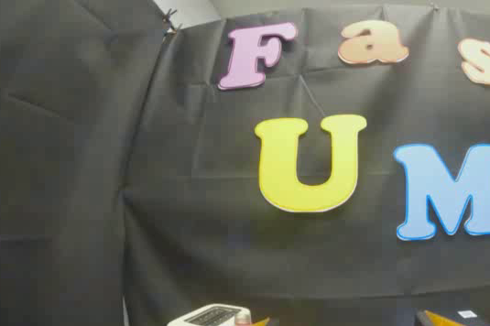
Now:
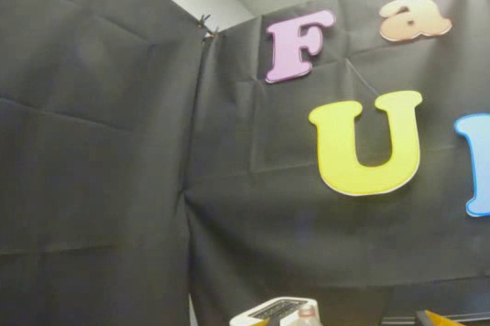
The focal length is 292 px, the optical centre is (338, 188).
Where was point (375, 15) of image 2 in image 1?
[336, 34]
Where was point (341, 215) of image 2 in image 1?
[275, 229]
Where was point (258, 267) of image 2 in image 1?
[191, 273]
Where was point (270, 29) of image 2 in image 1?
[232, 35]
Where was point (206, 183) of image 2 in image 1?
[146, 184]
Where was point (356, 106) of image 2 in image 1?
[302, 124]
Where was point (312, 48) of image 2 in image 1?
[269, 59]
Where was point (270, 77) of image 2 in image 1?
[223, 84]
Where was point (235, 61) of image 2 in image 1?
[192, 63]
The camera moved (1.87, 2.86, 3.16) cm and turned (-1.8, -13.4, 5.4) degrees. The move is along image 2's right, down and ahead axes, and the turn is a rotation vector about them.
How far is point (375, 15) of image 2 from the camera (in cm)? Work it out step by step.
Match in image 1: (336, 34)
Lens distortion: too large to triangulate
Estimated depth ≈ 96.0 cm
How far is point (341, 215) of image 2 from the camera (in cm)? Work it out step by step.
Match in image 1: (275, 229)
Lens distortion: too large to triangulate
Estimated depth ≈ 83.1 cm
